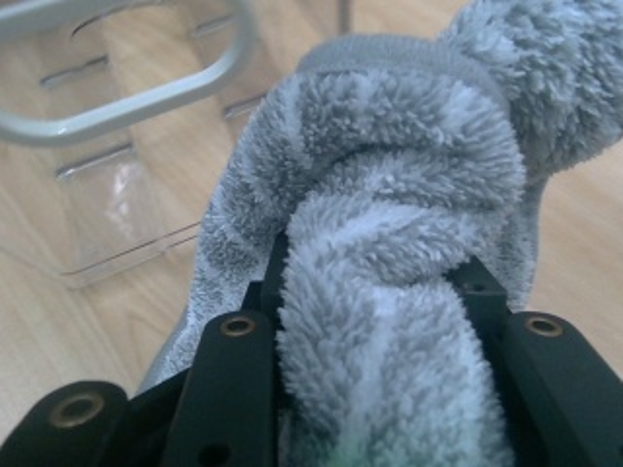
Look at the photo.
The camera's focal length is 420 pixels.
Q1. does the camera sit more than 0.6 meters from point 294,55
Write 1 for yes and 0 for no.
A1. 0

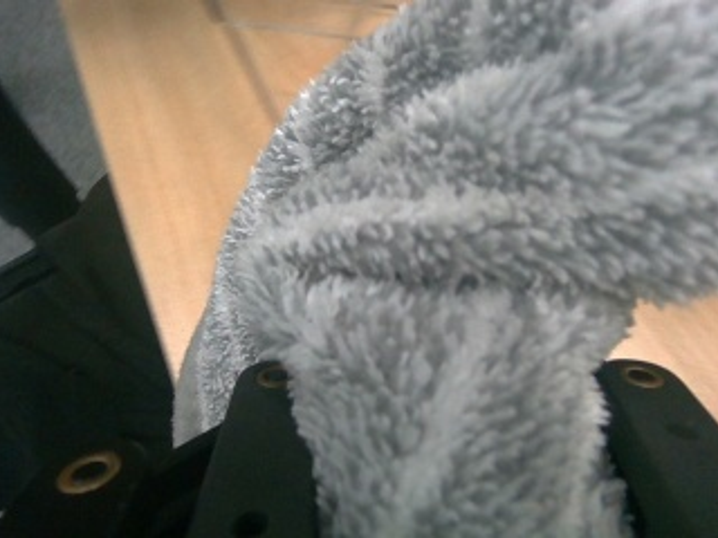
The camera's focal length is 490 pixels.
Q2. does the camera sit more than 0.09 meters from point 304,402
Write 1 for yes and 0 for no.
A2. 0

